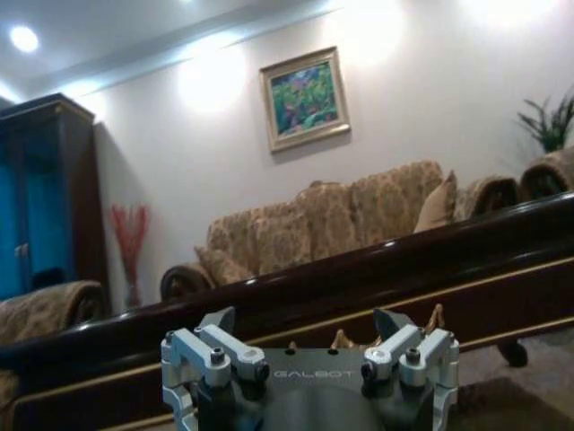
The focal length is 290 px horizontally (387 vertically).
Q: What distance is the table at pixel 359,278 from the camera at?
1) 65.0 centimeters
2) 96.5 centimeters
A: 1) 65.0 centimeters
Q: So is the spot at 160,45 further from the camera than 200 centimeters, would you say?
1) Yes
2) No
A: 1) Yes
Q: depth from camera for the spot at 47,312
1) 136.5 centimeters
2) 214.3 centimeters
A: 1) 136.5 centimeters
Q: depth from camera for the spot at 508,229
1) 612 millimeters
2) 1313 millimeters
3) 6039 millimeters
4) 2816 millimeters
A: 1) 612 millimeters
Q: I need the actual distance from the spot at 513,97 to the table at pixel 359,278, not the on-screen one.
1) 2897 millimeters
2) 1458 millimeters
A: 1) 2897 millimeters
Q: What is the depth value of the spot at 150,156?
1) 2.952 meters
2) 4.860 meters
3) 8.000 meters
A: 1) 2.952 meters
